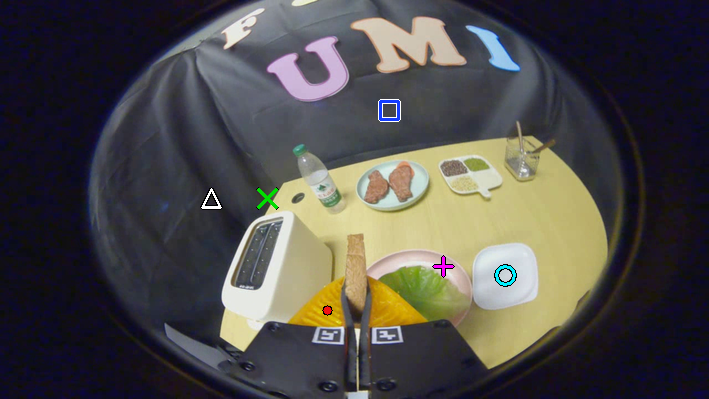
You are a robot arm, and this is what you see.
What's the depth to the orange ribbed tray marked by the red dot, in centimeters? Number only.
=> 9
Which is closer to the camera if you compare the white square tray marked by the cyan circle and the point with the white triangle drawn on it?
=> white square tray marked by the cyan circle
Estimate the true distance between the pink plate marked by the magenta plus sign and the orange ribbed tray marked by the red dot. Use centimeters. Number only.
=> 27
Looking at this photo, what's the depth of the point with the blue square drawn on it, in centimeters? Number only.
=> 61
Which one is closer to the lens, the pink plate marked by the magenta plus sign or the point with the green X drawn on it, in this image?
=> pink plate marked by the magenta plus sign
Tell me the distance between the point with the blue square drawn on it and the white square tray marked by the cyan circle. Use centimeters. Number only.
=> 71
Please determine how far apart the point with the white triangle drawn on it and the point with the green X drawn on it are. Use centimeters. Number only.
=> 31
